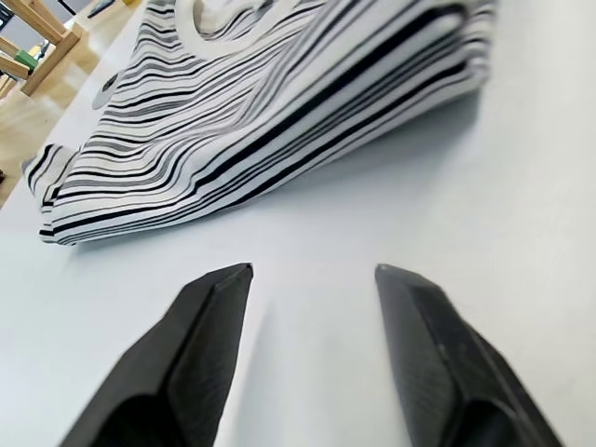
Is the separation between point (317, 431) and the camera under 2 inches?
no
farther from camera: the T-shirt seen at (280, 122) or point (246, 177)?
Point (246, 177) is deeper.
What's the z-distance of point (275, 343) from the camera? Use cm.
Close to 11.4 centimetres.
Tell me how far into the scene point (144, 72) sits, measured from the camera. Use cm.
Looks like 24.3 centimetres.
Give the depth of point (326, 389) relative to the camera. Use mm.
Approximately 98 millimetres.
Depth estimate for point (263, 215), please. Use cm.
About 14.5 centimetres from the camera.
